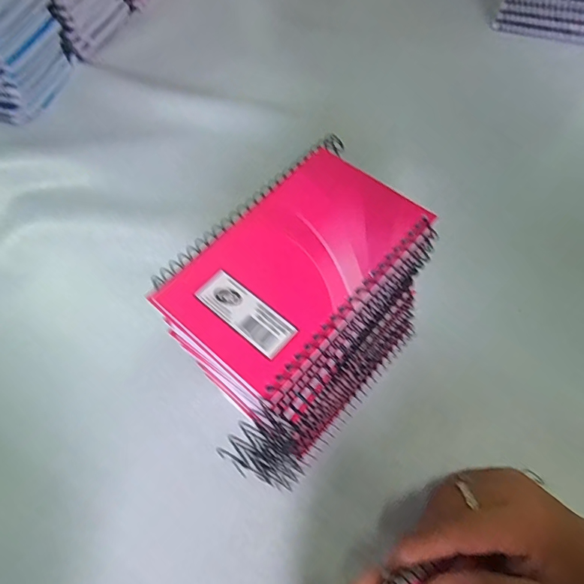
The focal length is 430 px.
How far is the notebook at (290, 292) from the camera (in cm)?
22.3
